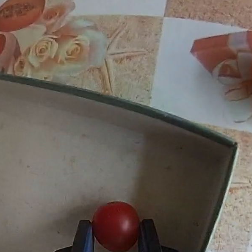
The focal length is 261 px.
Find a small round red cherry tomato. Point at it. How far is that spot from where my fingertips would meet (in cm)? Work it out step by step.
Where the fingertips would meet: pixel (116, 235), depth ≈ 12.9 cm
Small round red cherry tomato: pixel (115, 226), depth ≈ 11.0 cm
Forward = object depth - fingertip depth = 11.0 - 12.9 = -1.9 cm
Right of the fingertips ≈ -0.1 cm
Down from the fingertips ≈ -0.9 cm
Distance = √(forward² + right² + down²) = √((-1.9)² + (-0.1)² + (-0.9)²) = 2.1 cm
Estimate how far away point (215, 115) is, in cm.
12.5
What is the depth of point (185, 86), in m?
0.131
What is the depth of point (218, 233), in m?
0.119
